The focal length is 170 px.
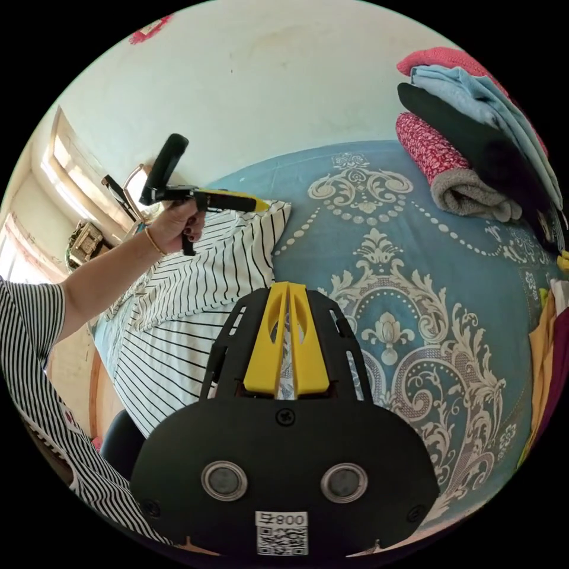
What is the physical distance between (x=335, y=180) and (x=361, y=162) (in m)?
0.12

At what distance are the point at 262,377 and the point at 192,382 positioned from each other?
0.26 m

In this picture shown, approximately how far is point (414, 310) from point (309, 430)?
0.20 meters

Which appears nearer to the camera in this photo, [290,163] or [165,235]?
[165,235]

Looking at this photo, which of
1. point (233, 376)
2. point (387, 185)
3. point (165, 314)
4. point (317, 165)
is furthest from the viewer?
point (317, 165)

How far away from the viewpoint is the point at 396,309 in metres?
0.18

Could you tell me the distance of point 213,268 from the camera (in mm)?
332

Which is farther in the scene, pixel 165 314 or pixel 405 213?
pixel 165 314

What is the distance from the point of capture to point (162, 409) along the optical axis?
0.22m

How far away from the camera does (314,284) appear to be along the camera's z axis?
24.3 centimetres

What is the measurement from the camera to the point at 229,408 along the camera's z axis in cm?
4.6

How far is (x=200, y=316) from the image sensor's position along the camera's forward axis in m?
0.29

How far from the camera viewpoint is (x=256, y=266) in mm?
289

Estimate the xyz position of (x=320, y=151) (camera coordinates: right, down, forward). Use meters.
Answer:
(0.130, -0.488, 0.464)

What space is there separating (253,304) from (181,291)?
0.33m

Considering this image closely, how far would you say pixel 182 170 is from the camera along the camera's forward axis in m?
0.66

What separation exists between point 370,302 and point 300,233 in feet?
0.60

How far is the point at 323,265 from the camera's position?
0.826 ft

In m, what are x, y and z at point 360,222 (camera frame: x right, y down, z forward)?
(0.137, -0.119, 0.267)

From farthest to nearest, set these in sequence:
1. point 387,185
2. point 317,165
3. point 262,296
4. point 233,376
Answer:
point 317,165 → point 387,185 → point 262,296 → point 233,376

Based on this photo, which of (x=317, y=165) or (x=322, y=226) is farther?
(x=317, y=165)

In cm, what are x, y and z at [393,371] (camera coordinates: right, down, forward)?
(12.4, 9.4, 15.1)

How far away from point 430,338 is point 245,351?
21.1 cm
